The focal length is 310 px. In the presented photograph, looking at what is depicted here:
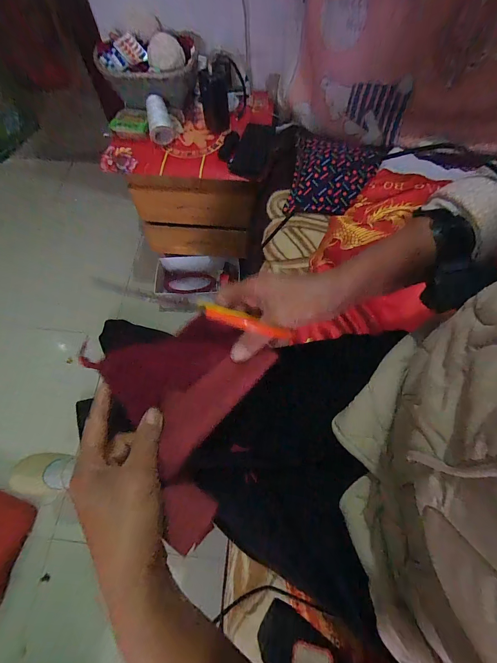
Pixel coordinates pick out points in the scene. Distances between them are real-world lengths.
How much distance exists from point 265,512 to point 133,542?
212mm

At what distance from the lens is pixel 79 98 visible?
133.8 cm

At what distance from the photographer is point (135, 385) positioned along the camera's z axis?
308 mm

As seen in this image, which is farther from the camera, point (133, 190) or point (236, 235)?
point (236, 235)

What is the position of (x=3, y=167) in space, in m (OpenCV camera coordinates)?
(-1.156, -0.773, 1.474)

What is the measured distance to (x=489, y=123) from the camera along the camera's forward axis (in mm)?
738

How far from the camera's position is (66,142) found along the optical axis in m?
1.466

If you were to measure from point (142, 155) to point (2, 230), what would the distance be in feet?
3.799

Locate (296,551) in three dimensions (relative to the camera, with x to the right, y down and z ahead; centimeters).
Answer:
(5.6, 25.6, 36.3)

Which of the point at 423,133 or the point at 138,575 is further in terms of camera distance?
the point at 423,133

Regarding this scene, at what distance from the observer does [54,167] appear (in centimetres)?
153.8

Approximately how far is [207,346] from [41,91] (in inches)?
65.54

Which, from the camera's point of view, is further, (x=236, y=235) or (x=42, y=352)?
(x=42, y=352)

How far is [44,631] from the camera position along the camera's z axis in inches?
29.03

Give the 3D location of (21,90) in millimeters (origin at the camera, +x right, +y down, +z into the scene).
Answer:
(-963, -1021, 1326)

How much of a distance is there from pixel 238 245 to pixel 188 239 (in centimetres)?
16.6

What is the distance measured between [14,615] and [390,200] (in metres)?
1.241

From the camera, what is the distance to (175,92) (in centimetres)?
80.5

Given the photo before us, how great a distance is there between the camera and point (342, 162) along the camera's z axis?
66.9 cm

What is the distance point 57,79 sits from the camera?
128.8 cm

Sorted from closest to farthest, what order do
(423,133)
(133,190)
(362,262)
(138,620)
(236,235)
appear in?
1. (138,620)
2. (362,262)
3. (423,133)
4. (133,190)
5. (236,235)

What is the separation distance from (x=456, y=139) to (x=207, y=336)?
858mm

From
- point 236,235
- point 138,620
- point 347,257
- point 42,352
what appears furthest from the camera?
point 42,352
